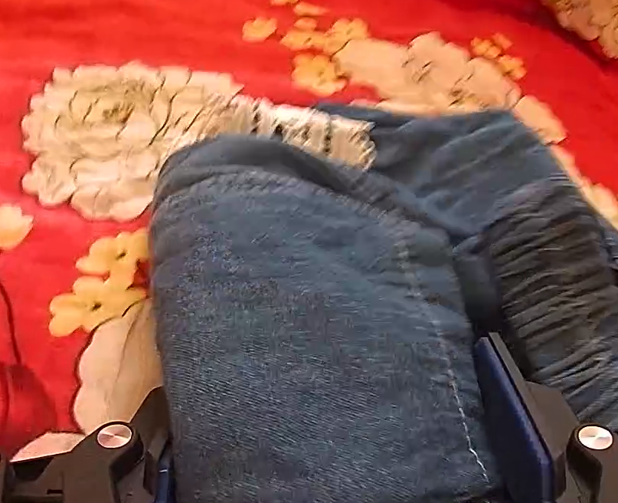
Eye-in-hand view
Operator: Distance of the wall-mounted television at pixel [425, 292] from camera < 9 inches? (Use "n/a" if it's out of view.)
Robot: n/a
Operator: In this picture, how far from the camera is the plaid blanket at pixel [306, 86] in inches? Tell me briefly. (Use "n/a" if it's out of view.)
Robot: n/a
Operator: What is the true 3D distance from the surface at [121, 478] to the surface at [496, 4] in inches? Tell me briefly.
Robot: Straight line: 18 inches.
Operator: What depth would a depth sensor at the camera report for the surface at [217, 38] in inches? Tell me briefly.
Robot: It's 10 inches away.
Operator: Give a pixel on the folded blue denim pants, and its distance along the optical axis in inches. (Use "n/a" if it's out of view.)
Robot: [325, 347], 4 inches
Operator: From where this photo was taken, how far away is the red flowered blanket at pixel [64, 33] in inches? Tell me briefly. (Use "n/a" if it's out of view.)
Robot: It's roughly 9 inches from the lens.
